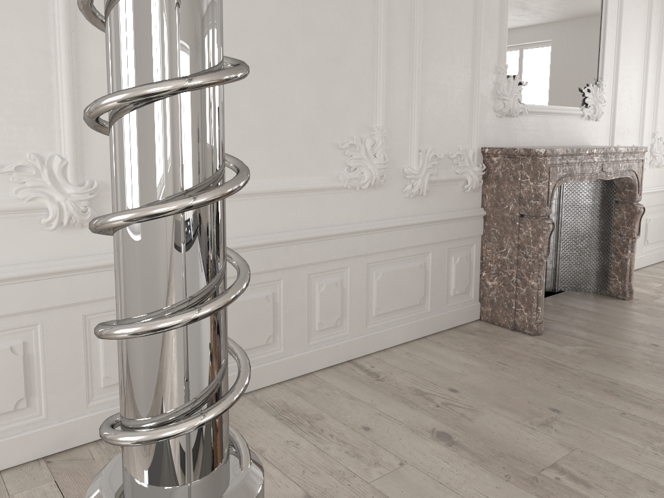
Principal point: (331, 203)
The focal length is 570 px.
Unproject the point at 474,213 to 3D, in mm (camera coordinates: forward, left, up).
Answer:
(3935, -977, -72)

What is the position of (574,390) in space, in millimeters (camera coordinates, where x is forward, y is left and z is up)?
(2998, -1270, -981)

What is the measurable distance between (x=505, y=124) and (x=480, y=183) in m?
0.51

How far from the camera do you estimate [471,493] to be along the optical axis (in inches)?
84.0

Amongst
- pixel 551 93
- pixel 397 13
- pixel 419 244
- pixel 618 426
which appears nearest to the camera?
pixel 618 426

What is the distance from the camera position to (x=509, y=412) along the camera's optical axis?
2754mm

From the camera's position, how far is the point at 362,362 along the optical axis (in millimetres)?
3353

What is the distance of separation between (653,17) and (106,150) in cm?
525

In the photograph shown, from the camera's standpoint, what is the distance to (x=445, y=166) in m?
3.77

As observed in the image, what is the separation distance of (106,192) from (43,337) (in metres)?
0.63

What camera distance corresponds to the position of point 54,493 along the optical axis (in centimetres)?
212

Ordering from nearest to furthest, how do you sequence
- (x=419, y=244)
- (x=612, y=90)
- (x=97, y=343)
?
1. (x=97, y=343)
2. (x=419, y=244)
3. (x=612, y=90)

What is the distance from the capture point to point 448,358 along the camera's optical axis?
3421 millimetres

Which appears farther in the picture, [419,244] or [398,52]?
[419,244]

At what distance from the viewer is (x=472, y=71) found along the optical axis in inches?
151

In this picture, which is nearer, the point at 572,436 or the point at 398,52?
the point at 572,436

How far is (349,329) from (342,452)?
997mm

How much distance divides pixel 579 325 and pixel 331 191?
7.05ft

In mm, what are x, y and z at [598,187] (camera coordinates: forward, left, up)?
(4749, -2205, 133)

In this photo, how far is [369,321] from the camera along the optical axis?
3.46 metres

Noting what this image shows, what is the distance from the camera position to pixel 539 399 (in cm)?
289

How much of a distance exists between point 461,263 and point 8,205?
2.78m

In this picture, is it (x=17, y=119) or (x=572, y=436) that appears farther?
(x=572, y=436)
